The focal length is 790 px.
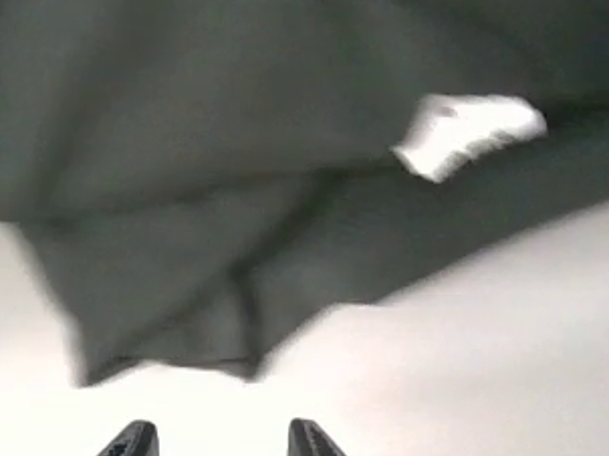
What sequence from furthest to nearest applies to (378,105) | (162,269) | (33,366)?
(33,366) → (162,269) → (378,105)

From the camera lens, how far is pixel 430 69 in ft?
0.508

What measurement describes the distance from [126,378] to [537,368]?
0.113 meters

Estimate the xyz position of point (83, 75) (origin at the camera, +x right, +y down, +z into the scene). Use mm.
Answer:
(-46, -31, 167)

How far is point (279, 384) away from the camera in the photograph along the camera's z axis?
0.213 metres

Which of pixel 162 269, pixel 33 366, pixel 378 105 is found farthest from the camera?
pixel 33 366

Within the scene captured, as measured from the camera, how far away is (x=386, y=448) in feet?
0.710

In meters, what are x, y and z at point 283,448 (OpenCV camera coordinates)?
(-0.006, 0.064, 0.225)

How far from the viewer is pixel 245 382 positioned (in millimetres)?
216

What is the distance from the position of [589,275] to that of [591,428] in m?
0.045

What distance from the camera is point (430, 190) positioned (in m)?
0.172

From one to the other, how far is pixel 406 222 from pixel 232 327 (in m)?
0.052

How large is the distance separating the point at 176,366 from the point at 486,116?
101 mm

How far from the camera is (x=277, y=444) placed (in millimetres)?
224

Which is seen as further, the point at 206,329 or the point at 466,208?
the point at 206,329

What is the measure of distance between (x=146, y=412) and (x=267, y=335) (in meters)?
0.055

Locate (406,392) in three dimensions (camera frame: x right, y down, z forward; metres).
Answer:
(0.026, 0.043, 0.206)

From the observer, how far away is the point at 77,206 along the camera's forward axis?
7.24 inches

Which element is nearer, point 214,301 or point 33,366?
point 214,301

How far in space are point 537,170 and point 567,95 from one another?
1.6cm

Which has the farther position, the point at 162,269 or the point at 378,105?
the point at 162,269

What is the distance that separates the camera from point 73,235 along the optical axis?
19.2cm

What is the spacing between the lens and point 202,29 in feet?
0.516
